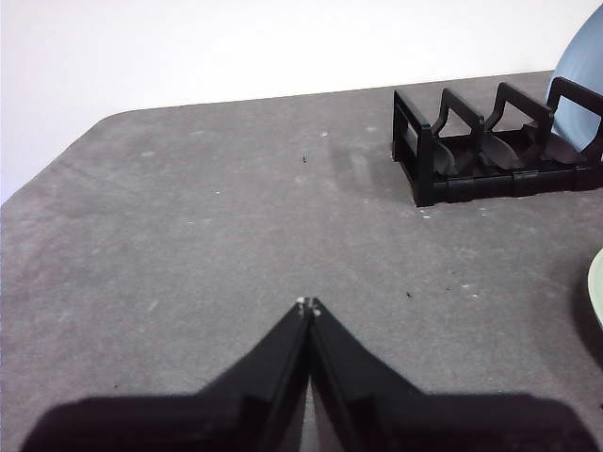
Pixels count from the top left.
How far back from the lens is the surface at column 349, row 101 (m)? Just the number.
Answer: 0.696
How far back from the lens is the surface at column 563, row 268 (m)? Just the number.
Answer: 0.313
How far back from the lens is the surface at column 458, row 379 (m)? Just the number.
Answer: 0.244
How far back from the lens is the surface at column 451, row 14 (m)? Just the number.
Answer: 0.705
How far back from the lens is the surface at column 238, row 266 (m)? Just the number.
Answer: 0.350
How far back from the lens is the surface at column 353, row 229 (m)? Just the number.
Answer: 0.380
